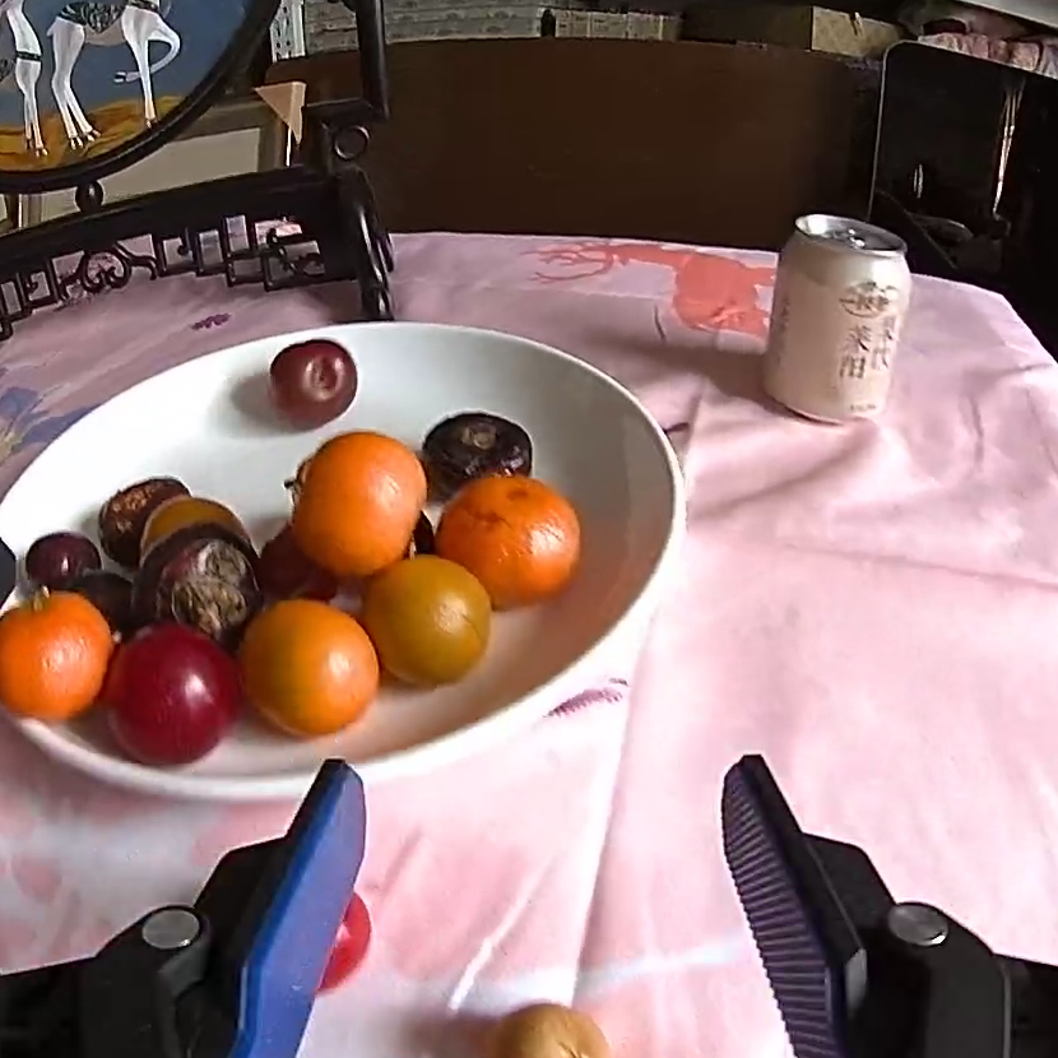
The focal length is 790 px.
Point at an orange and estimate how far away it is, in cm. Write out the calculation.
Location: (357, 504)
Opposite edges: (333, 576), (380, 433)
Size in the image = sqrt((380 - 333)**2 + (576 - 433)**2) = 151 px
Actual size ~ 4.2 cm
Depth = focal length * actual size / size in the image = 790 * 4.2 / 151 = 22.0 cm
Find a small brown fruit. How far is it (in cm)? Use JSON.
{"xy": [551, 1054], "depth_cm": 13.5}
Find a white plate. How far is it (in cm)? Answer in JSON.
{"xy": [625, 459], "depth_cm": 28.5}
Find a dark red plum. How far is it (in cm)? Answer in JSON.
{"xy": [312, 379], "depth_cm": 32.0}
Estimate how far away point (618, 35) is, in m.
0.933
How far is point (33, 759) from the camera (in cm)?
20.6
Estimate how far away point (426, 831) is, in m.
0.195
